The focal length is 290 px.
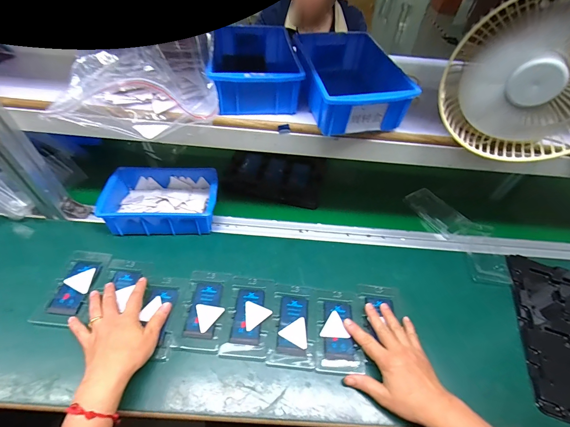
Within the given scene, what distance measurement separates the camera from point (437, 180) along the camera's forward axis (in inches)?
35.30

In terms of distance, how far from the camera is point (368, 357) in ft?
1.390

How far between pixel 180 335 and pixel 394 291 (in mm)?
361

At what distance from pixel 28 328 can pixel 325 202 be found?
603 millimetres

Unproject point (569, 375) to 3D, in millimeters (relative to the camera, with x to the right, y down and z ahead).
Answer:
(433, 247, 437)

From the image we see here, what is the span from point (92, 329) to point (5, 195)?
0.330 meters

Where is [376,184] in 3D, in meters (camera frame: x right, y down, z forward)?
(0.233, -0.075, 0.730)

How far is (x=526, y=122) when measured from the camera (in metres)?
0.378

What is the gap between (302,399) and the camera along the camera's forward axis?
0.399m

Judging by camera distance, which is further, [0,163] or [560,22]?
[0,163]

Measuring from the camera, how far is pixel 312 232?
59.2 centimetres

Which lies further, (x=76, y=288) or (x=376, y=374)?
(x=76, y=288)

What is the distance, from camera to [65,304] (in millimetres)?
451

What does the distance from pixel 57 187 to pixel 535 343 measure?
864mm

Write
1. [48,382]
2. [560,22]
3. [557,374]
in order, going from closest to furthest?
[560,22], [48,382], [557,374]

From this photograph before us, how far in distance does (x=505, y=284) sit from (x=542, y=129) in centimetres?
28.4

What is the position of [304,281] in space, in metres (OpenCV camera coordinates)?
(0.034, 0.120, 0.503)

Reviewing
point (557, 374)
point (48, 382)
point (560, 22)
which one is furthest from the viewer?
point (557, 374)

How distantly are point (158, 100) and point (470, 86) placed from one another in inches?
17.69

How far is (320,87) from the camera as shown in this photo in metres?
0.375

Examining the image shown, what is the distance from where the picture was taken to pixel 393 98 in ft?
1.237

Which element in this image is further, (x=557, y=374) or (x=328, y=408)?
(x=557, y=374)

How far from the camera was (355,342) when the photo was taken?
43.9 centimetres
